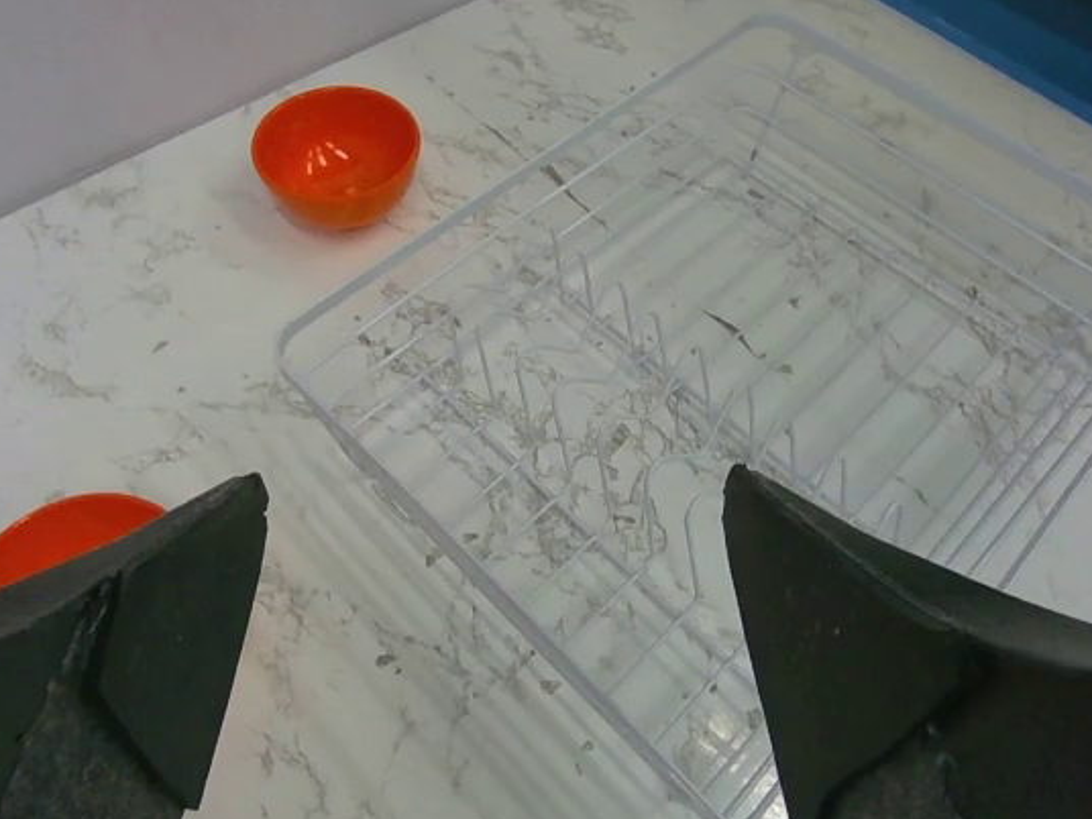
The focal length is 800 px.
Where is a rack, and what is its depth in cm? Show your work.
Location: (771, 267)
Opposite edges: (560, 145), (978, 577)
Size in the image = sqrt((978 - 560)^2 + (577 - 145)^2) = 601 px
True size: about 40.1 cm
Depth = focal length * true size / size in the image = 800 * 40.1 / 601 = 53.4 cm
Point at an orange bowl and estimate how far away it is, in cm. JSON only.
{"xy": [337, 149], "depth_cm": 56.3}
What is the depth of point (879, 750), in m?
0.09
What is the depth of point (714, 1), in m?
0.72
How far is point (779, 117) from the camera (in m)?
0.64
